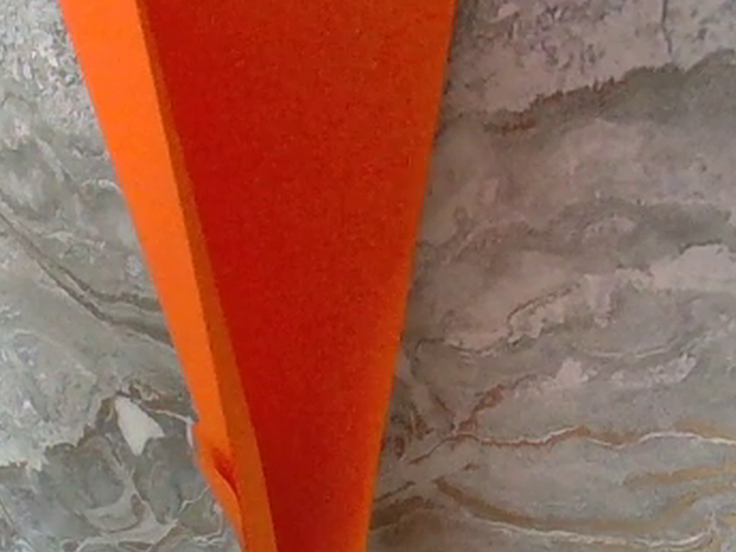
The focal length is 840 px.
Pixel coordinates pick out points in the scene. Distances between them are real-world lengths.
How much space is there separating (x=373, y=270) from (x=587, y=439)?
0.047 m

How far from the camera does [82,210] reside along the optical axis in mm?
216

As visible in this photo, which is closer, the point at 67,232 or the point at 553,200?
the point at 553,200

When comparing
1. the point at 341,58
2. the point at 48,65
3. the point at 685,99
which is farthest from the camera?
the point at 48,65

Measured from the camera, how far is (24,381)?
10.78 inches

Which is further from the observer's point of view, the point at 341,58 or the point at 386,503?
the point at 386,503

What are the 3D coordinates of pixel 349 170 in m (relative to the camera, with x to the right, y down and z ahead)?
(-0.004, -0.018, 0.147)

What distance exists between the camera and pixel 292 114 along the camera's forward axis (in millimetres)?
147

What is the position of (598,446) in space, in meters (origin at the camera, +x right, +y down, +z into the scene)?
(0.038, 0.029, 0.146)

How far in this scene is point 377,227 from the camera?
0.148 m

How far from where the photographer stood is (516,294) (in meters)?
0.145

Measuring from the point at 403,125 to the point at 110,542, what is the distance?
0.656 feet

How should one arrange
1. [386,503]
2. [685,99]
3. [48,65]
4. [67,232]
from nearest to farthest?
[685,99]
[386,503]
[48,65]
[67,232]

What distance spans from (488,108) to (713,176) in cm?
3.5

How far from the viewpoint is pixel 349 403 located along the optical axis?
15.5 centimetres

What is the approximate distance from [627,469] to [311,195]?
7.1cm

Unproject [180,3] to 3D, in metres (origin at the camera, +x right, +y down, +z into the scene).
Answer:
(-0.033, -0.048, 0.148)

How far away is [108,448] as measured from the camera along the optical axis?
9.94 inches

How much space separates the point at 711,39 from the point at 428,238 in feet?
0.180

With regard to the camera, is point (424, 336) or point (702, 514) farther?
point (424, 336)

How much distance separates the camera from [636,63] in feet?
0.400

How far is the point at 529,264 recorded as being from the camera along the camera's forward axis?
0.142m

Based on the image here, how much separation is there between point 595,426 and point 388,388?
0.036 metres
